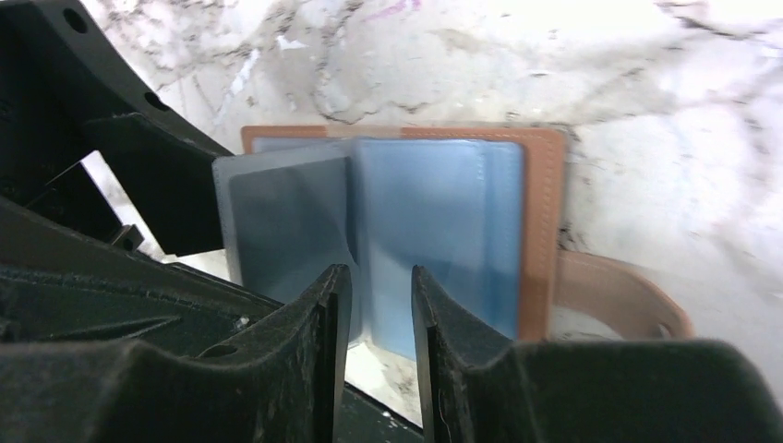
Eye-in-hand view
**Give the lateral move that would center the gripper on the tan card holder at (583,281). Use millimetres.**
Right by 70 mm

